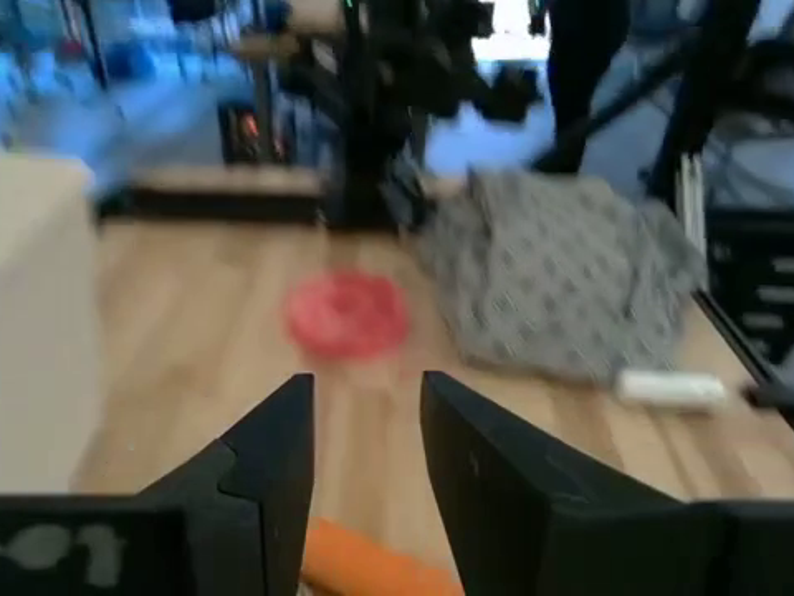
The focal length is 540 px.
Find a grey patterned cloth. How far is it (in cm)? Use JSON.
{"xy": [568, 267], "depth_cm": 48.9}
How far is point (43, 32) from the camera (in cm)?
413.1
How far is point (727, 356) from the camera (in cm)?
49.3
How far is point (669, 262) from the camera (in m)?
0.572
